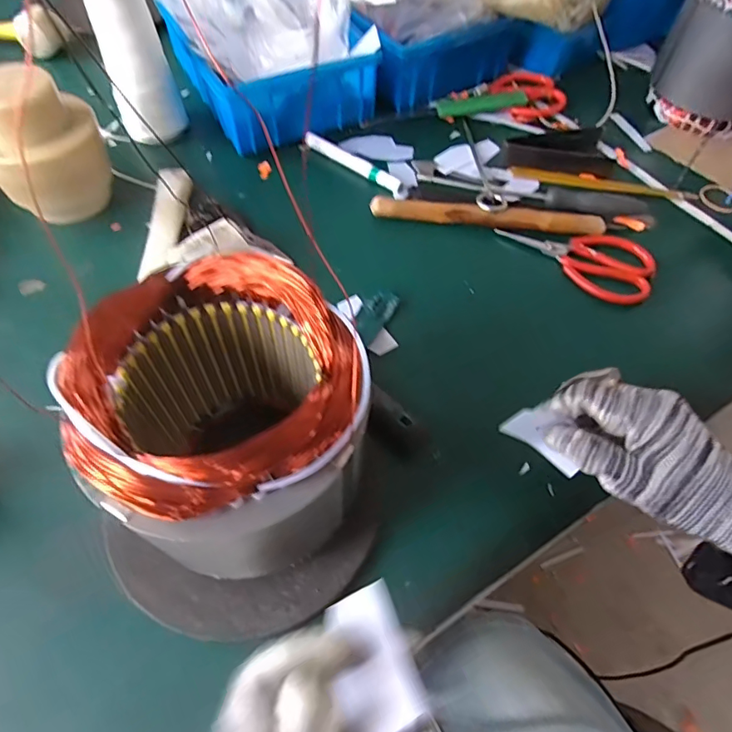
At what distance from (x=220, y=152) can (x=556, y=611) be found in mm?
1011

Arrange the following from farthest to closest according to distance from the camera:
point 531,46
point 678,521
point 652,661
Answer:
point 652,661 → point 531,46 → point 678,521

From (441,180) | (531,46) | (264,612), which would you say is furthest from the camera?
(531,46)

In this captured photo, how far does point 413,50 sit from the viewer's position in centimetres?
59.0

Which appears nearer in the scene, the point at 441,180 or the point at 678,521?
the point at 678,521

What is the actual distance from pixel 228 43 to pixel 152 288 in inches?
19.58

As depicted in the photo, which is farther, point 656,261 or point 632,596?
point 632,596

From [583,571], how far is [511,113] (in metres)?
0.86

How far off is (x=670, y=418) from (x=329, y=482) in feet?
0.67

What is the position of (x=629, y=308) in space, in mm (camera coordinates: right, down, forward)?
(261, -57, 492)

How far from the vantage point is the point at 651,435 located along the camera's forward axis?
291 millimetres

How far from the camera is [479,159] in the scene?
612 millimetres

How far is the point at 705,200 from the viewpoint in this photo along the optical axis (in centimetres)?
57.0

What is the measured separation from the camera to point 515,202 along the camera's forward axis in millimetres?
550

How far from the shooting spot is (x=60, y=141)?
0.47 meters

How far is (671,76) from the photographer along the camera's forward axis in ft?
2.10

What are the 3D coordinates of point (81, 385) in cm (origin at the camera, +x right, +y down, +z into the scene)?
(-12.9, 0.9, 22.5)

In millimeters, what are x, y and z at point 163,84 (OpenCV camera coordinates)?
(-233, -324, 570)

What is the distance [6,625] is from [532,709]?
0.43 meters

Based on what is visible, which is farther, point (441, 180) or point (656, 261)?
point (441, 180)

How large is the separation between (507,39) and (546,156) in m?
0.18

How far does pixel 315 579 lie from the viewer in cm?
33.7

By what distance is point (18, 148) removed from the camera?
1.513ft
